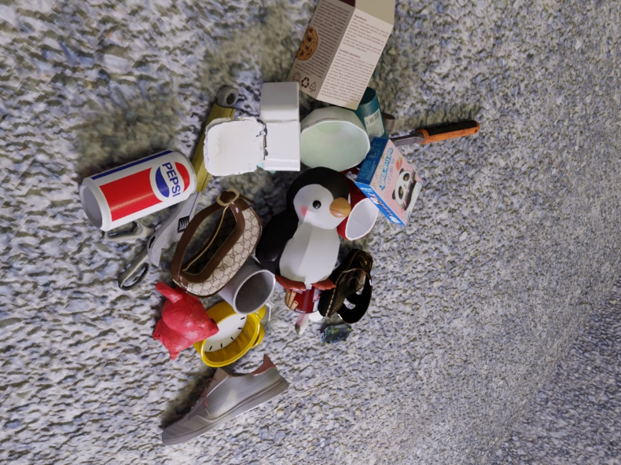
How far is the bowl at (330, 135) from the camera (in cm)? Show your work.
Edge pixels: (299, 140), (370, 140)
Real size ≈ 11.0 cm
Size in the image = 370 − 299 = 71 px
Focal length ≈ 720 px
Distance = focal length × real size / size in the image = 720 × 11.0 / 71 = 111.5 cm
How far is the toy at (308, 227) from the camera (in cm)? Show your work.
Edge pixels: (338, 171), (284, 277)
Real size ≈ 18.8 cm
Size in the image = √((338 − 284)² + (277 − 171)²) = 119 px
Distance = focal length × real size / size in the image = 720 × 18.8 / 119 = 113.7 cm
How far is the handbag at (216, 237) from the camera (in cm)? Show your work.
Edge pixels: (249, 200), (181, 288)
Real size ≈ 16.3 cm
Size in the image = √((249 − 181)² + (288 − 200)²) = 111 px
Distance = focal length × real size / size in the image = 720 × 16.3 / 111 = 105.7 cm
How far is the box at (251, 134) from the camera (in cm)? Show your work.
Edge pixels: (205, 129), (300, 129)
Real size ≈ 13.1 cm
Size in the image = 300 − 205 = 95 px
Distance = focal length × real size / size in the image = 720 × 13.1 / 95 = 99.3 cm
